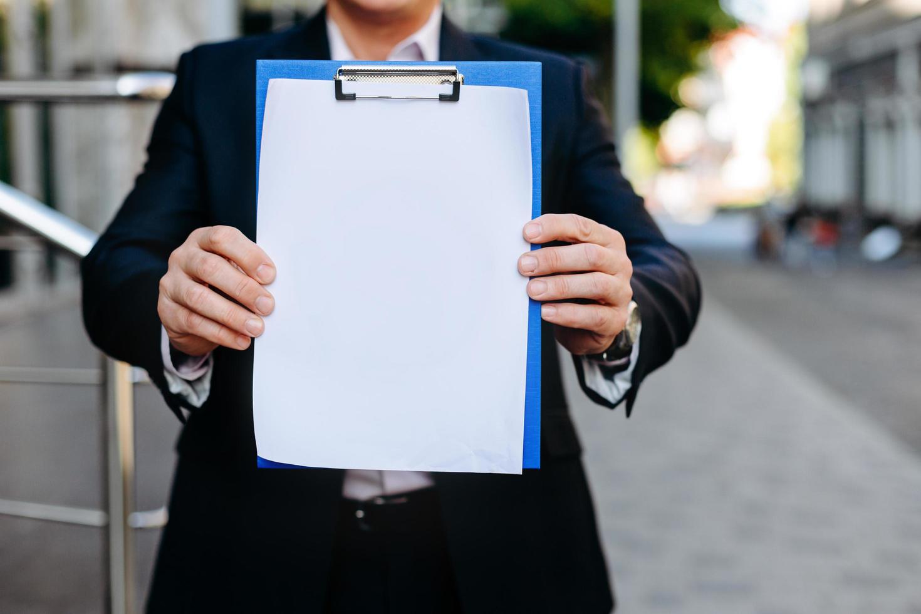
Question: Please compute the straight-line distance between the suit jacket sleeve at (147,241) and the wristwatch at (623,338). Use a full sentence.
Answer: The wristwatch at (623,338) lies at a distance from the suit jacket sleeve at (147,241) of about 1.4 ft.

Question: how much further is the suit jacket sleeve at (147,241) than the blue clipboard at (472,76) from the cam
Use a full sentence.
Answer: The difference in camera distance, the suit jacket sleeve at (147,241) minus the blue clipboard at (472,76), is 0.7 ft.

Question: For this image, determine the depth of the point at (462,376). Use a full sentence.
Answer: In camera coordinates, the point at (462,376) has a depth of 4.3 ft.

